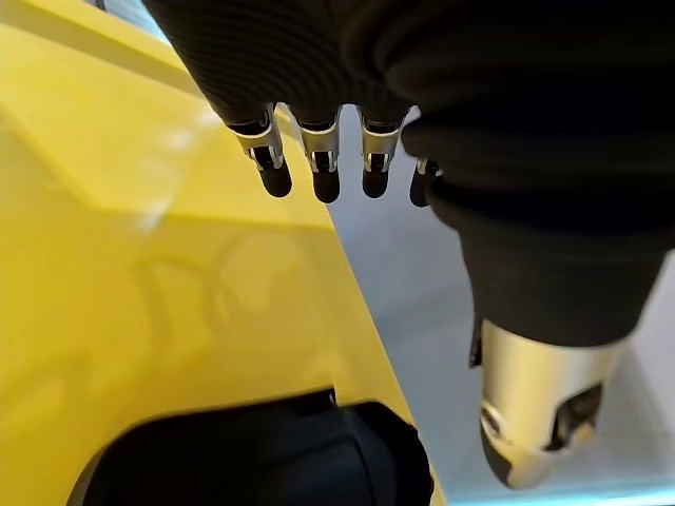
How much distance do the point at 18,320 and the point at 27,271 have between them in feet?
0.110

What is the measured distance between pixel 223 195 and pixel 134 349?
0.651 feet

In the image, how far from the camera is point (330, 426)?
0.284 metres

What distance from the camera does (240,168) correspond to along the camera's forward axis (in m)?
0.420

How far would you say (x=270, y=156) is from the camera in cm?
15.2

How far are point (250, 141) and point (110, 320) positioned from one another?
0.179m

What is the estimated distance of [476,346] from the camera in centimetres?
7.7

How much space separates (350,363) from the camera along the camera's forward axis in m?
0.407

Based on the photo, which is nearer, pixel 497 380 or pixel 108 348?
pixel 497 380

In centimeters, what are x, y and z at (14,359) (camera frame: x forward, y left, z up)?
(18.4, 18.5, -5.0)

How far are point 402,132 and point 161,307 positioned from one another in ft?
0.848

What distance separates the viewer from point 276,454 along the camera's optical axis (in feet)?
0.783

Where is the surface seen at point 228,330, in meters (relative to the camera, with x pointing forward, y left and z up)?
(0.300, 0.106, -0.054)

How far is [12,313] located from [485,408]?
0.254 m

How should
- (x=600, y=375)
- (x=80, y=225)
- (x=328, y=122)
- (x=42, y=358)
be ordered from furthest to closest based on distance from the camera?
(x=80, y=225) > (x=42, y=358) > (x=328, y=122) > (x=600, y=375)

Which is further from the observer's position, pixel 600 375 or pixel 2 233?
pixel 2 233

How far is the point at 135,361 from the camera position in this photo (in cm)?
23.0

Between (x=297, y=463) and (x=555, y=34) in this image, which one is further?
(x=297, y=463)

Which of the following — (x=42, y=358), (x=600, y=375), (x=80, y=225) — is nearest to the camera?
(x=600, y=375)

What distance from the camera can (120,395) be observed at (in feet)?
0.704

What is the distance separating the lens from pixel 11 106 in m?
0.240

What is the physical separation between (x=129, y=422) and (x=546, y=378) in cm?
24.1

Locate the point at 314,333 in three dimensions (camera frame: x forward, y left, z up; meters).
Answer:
(0.384, 0.035, -0.072)
